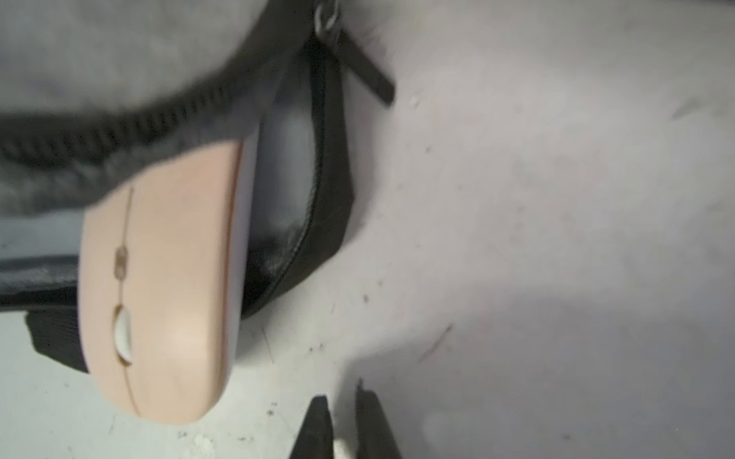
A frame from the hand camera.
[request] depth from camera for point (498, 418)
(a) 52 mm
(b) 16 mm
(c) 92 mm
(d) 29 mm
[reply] c
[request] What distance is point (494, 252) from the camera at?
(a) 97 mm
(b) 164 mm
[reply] a
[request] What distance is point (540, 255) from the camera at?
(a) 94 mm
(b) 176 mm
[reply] a
